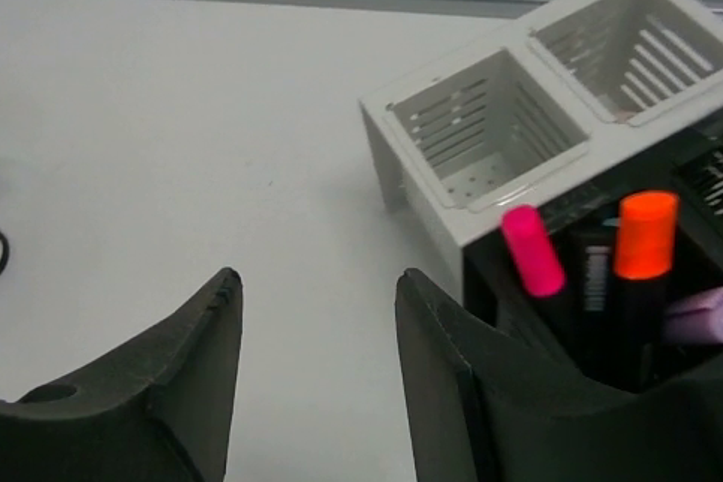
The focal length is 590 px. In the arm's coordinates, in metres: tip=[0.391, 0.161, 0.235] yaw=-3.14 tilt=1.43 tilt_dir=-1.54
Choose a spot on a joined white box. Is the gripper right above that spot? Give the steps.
Joined white box: at (544, 114)
Going straight down, the gripper lands at: (408, 453)
Offset right in the image ≈ 0.097 m
Offset up in the image ≈ 0.149 m
Image right, in the arm's axes = (cos(yaw), sin(yaw)) = (cos(-3.14), sin(-3.14)) = (-1.000, -0.002)
Image up, in the arm's axes = (-sin(yaw), cos(yaw)) = (0.002, -1.000)
Move = offset right × image right + offset up × image up = 0.097 × (-1.000, -0.002) + 0.149 × (0.002, -1.000) = (-0.097, -0.149) m
New position = tip + move = (0.391, 0.161) + (-0.097, -0.149) = (0.294, 0.012) m
Length of the move = √((-0.097)² + (-0.149)²) = 0.178 m
Lined up (within 0.02 m)? 0.178 ≥ 0.02, so no
